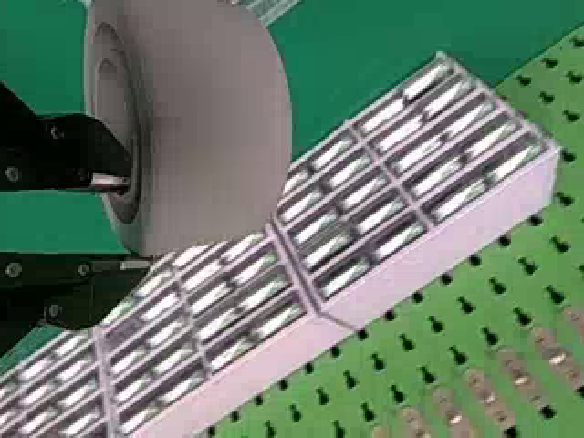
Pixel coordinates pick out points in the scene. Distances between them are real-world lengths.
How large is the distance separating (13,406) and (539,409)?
76.8 cm

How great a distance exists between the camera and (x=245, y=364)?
1.665 ft

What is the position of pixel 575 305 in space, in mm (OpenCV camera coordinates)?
(365, 112, 486)

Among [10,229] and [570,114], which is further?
[570,114]

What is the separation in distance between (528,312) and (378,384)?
0.743 feet

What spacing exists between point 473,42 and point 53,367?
0.816 m

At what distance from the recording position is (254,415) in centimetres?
62.3

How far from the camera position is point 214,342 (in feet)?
1.707

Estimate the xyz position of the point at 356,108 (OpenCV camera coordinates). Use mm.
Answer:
(94, -160, 569)

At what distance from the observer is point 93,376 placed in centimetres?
59.3

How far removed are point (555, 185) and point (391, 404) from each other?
1.290 ft

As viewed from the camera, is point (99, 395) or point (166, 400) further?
point (99, 395)

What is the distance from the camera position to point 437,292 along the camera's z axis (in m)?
0.571

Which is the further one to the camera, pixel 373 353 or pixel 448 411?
pixel 373 353

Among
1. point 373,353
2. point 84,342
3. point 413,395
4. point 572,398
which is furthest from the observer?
point 84,342

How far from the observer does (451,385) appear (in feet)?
1.691

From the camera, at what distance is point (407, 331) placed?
56.8 cm

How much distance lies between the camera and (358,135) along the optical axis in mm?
556

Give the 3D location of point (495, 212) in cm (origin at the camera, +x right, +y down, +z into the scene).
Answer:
(25.6, -0.8, 48.4)

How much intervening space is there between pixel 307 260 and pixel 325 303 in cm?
5.9

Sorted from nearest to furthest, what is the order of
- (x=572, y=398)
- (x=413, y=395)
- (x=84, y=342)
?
(x=572, y=398), (x=413, y=395), (x=84, y=342)

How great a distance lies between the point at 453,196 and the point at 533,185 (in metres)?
0.112

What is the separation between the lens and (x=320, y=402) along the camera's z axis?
1.935 feet
